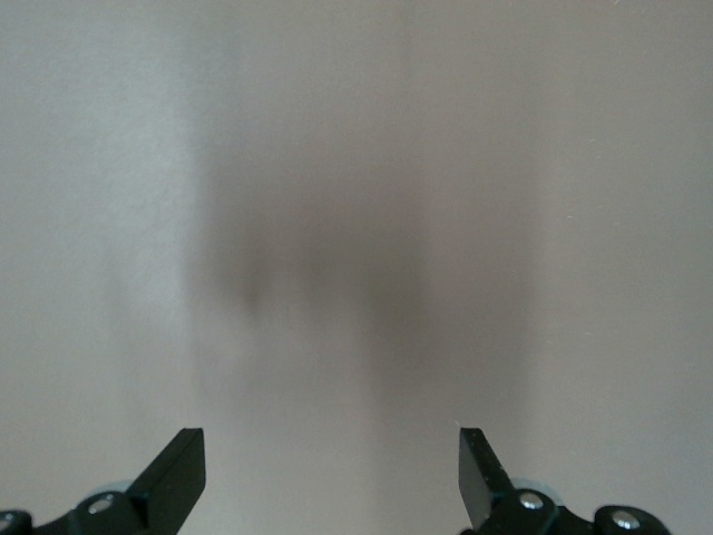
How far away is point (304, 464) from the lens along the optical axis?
285mm

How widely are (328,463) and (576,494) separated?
0.727ft

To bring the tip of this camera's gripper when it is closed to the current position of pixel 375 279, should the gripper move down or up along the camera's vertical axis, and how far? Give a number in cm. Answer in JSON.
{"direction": "up", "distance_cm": 5.8}

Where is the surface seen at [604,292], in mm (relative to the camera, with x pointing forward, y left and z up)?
(328, -187, -15)

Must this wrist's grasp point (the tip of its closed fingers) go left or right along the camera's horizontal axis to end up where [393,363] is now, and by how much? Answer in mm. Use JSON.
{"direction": "right", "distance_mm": 33}

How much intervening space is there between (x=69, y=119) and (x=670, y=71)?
15.23 inches

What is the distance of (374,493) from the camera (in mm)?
303

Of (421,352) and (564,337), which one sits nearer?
(421,352)

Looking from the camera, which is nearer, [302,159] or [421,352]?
[302,159]

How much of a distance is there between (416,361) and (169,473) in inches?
7.66

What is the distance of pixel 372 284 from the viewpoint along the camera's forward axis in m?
0.275

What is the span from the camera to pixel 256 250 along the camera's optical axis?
9.89 inches

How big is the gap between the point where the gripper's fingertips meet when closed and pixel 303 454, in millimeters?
134

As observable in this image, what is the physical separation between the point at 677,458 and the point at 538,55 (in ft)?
1.206

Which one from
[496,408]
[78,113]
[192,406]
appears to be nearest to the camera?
[78,113]

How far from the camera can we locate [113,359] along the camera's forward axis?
240 millimetres

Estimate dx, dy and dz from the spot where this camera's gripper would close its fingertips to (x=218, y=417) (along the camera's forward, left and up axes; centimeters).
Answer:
(9.9, 7.6, -2.6)

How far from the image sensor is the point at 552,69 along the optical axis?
28.3 cm

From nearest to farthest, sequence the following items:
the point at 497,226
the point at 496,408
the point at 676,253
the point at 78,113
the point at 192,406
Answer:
the point at 78,113 < the point at 192,406 < the point at 497,226 < the point at 496,408 < the point at 676,253

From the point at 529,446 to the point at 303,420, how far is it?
0.599ft

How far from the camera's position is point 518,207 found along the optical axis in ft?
0.966

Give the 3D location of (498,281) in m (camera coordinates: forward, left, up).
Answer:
(0.300, -0.096, -0.006)

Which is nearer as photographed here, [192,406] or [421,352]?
[192,406]

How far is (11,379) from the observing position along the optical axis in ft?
0.749

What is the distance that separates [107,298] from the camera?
0.768 feet

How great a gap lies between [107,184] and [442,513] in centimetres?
31.5

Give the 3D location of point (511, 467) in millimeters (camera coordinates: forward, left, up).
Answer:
(334, -118, -152)
